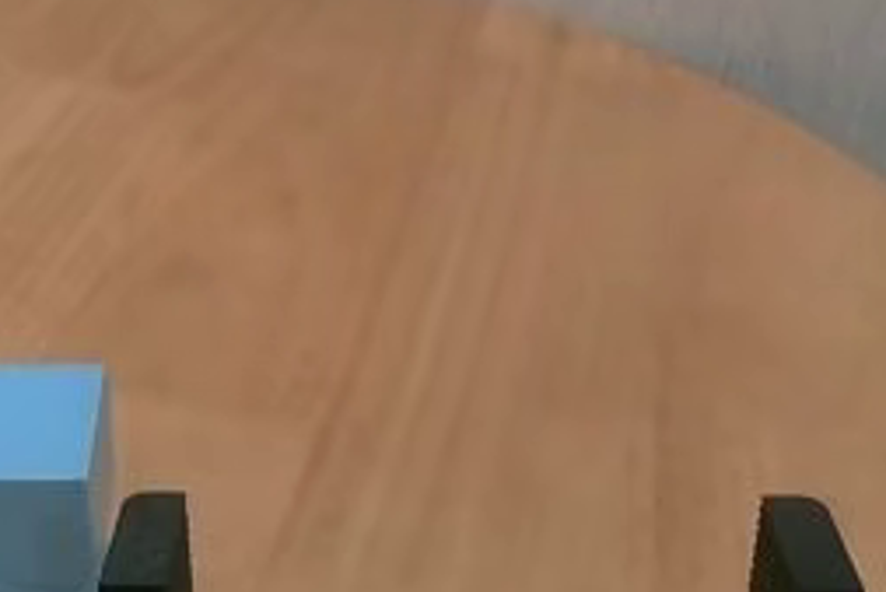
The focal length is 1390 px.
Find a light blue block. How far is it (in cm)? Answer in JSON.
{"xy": [19, 474], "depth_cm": 25.2}
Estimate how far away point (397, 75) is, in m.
0.489
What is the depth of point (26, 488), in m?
0.253
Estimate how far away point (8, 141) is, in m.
0.441
